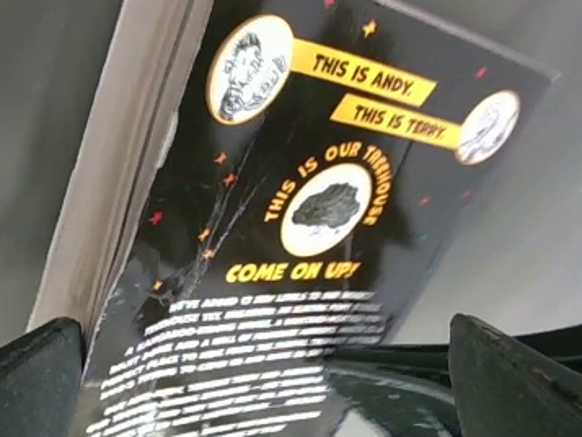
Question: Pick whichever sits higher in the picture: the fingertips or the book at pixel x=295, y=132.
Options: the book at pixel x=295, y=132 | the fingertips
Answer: the book at pixel x=295, y=132

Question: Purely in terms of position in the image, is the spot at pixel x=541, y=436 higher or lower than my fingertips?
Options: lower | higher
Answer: lower

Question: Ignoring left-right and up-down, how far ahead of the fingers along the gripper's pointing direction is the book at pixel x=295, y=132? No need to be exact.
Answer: 0.04 meters

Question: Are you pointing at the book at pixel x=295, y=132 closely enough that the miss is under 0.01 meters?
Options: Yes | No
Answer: No

